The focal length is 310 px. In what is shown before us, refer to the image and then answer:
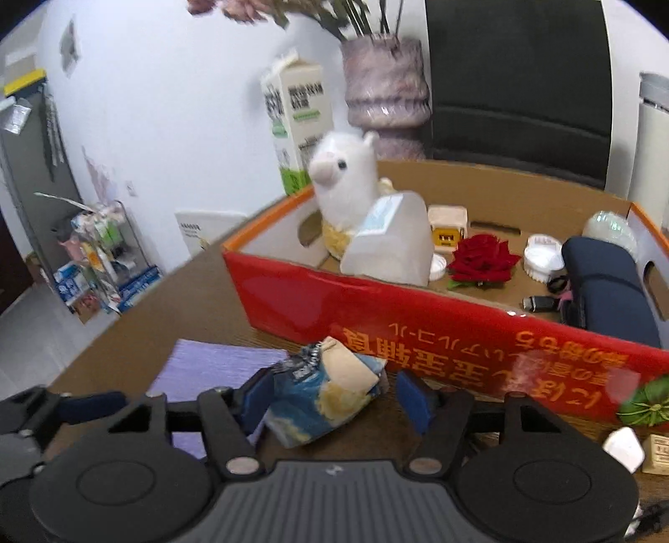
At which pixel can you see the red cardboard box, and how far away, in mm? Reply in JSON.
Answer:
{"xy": [376, 305], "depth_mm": 147}

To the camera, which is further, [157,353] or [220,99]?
[220,99]

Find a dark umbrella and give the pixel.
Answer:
(606, 288)

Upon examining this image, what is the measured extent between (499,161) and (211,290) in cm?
38.6

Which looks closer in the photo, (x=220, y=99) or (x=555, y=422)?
(x=555, y=422)

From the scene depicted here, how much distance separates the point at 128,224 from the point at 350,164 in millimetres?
1563

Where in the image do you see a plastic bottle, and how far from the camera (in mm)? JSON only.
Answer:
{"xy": [393, 246], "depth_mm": 180}

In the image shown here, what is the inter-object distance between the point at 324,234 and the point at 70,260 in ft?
7.13

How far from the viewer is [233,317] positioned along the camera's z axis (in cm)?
25.1

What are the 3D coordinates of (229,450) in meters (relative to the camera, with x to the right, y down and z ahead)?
(-0.024, 0.033, 0.060)

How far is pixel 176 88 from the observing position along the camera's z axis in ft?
2.17

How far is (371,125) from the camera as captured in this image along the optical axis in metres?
0.39

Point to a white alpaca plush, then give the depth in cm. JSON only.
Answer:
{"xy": [347, 188], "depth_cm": 21.9}

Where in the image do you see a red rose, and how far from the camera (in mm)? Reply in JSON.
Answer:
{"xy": [481, 259], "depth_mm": 221}

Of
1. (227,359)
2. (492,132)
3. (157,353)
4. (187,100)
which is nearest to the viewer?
(227,359)

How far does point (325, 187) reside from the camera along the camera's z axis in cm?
22.0

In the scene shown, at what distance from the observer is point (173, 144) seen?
81.4 cm

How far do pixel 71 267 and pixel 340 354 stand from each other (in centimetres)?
226.1

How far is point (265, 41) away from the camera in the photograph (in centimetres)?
47.8

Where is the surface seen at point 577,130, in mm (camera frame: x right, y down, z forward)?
(297, -210, 252)

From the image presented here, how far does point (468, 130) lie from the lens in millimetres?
340

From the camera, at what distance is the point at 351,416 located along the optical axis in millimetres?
161
